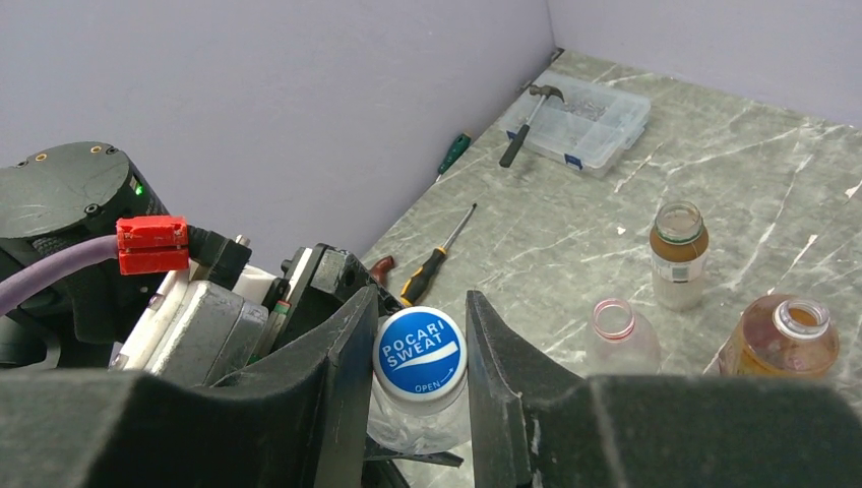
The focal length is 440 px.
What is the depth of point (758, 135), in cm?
59.0
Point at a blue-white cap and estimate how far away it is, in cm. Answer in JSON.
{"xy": [420, 346], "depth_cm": 13.2}
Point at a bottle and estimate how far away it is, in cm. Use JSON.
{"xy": [782, 345], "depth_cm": 33.6}
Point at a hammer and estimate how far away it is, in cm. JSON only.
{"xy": [546, 90], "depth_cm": 71.7}
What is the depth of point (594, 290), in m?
0.58
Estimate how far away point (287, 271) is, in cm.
21.1
